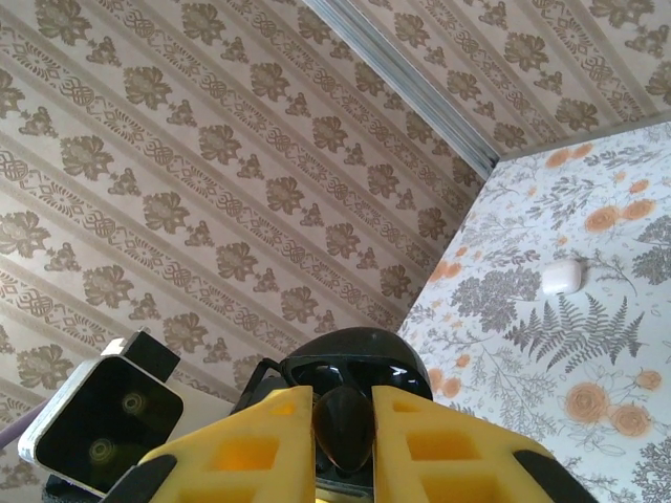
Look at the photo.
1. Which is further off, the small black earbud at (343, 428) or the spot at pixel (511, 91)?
spot at pixel (511, 91)
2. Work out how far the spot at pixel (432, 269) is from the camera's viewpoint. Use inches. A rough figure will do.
33
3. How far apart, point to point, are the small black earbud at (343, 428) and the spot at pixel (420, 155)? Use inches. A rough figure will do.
31
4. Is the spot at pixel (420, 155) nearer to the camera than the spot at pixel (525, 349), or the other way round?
spot at pixel (525, 349)
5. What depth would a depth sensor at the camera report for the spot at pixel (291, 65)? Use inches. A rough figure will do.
28
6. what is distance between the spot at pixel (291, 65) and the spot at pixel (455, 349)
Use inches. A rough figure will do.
21
